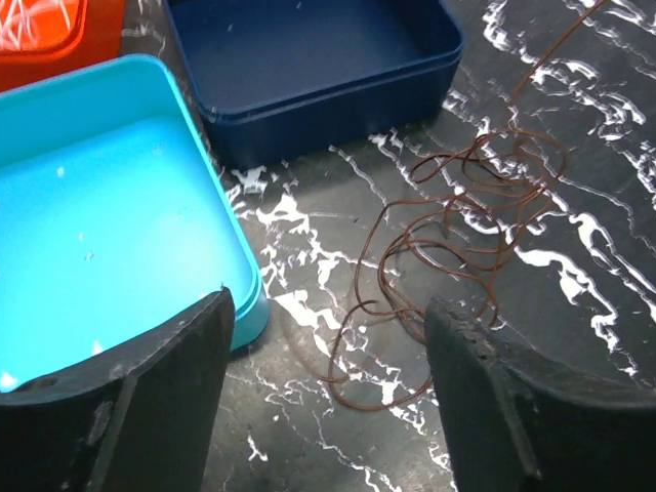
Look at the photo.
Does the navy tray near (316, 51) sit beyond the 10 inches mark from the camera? Yes
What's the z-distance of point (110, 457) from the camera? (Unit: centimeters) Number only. 6.7
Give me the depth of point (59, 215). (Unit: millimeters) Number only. 292
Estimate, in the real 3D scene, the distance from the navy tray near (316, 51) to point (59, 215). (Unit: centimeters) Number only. 22.7
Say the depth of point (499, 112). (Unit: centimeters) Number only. 34.5
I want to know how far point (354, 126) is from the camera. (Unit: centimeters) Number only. 31.3
